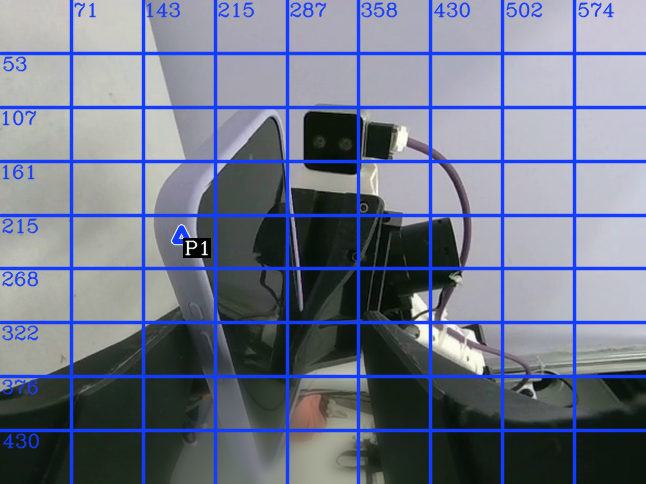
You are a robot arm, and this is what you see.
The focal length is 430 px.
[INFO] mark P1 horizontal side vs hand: Left
